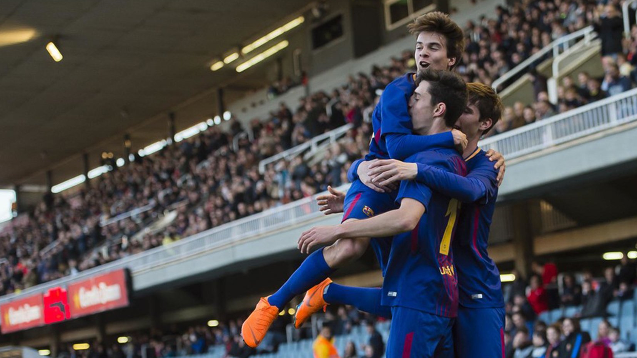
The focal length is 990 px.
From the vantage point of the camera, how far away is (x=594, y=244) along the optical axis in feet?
55.1

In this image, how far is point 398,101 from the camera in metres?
4.68

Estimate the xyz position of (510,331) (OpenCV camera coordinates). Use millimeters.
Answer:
(2595, 2063, 13317)

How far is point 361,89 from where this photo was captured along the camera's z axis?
2151cm

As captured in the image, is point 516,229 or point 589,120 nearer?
point 589,120

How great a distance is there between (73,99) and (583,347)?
22342 mm

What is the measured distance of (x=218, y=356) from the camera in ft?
67.2

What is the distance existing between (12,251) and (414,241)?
3376 centimetres

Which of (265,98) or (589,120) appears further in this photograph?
(265,98)

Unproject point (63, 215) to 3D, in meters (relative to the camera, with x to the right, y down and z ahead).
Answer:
(-9.28, 1.32, 36.08)

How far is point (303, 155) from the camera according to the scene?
72.1 feet

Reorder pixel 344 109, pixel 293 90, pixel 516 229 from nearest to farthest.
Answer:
1. pixel 516 229
2. pixel 344 109
3. pixel 293 90

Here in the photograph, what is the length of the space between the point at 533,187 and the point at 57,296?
50.5 ft

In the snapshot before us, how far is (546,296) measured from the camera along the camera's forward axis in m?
14.2

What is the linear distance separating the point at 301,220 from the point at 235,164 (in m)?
7.06

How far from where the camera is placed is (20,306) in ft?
90.4

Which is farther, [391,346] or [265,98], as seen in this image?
[265,98]

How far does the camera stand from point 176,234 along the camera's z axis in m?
24.8

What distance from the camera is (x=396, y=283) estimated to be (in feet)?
15.3

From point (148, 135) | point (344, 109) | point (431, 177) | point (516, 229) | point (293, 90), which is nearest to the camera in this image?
point (431, 177)

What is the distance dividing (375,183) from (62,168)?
37.5 m

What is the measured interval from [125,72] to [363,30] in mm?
7044

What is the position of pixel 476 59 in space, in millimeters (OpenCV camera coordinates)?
(2823, -2145, 17686)
